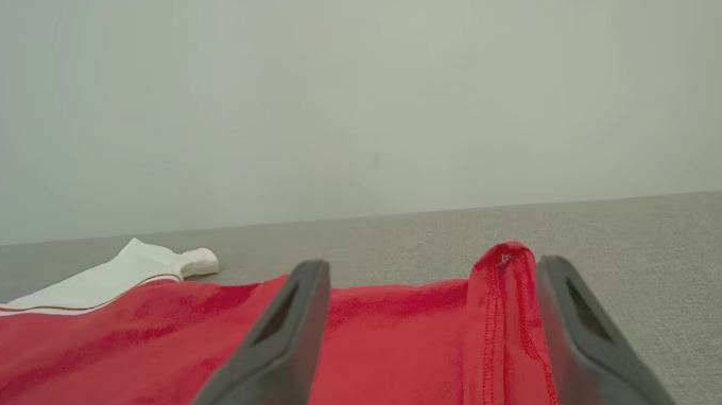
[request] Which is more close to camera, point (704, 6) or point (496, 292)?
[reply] Point (496, 292) is the nearer one.
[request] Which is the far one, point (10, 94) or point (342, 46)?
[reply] It's point (10, 94).
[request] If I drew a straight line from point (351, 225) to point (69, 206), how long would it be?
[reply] About 20.3 inches.
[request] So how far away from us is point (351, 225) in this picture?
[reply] It's roughly 18.9 inches from the lens.
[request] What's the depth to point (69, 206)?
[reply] Approximately 31.8 inches.
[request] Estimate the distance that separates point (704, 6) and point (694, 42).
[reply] Best guess: 1.4 inches.
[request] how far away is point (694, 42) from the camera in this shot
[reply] About 21.0 inches from the camera.
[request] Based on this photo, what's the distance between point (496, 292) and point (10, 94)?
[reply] I'd say 28.8 inches.
